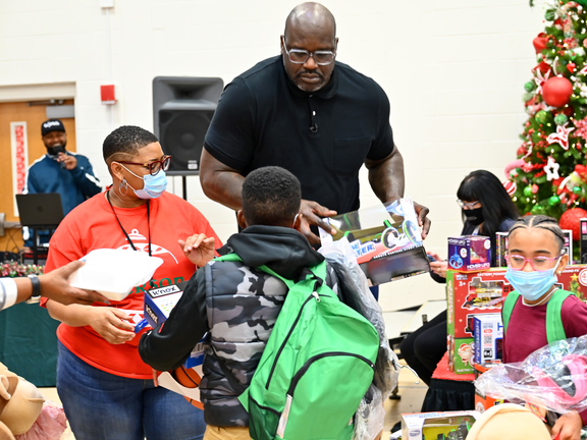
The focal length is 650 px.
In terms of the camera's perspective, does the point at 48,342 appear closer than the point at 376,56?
Yes

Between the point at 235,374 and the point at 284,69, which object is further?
the point at 284,69

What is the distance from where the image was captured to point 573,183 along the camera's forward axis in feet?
15.2

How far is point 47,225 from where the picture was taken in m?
5.35

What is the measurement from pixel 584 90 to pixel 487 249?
269 centimetres

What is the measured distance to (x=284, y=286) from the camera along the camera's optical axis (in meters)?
1.64

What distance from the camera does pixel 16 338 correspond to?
4.67 metres

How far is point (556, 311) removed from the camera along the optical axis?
1.88 metres

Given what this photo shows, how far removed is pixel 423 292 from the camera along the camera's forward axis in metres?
5.98

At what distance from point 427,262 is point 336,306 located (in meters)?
0.58

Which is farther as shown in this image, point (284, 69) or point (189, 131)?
point (189, 131)

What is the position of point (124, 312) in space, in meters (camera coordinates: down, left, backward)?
(0.26, 0.48, -1.87)

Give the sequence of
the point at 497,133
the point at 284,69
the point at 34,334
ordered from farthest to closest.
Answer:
the point at 497,133 > the point at 34,334 > the point at 284,69

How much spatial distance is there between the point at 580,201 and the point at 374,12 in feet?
8.19

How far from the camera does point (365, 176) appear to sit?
6.02 metres

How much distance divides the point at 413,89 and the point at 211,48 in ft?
6.41

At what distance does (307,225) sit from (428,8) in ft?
14.1

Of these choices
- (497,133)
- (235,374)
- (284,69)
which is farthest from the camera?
(497,133)

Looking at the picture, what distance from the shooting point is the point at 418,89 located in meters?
5.80

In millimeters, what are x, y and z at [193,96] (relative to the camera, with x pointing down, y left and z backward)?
(-1005, 813, -5316)

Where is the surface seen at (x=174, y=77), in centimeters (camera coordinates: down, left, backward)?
(-114, 95, -524)

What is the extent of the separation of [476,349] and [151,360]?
4.57 ft

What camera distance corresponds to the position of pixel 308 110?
224 cm
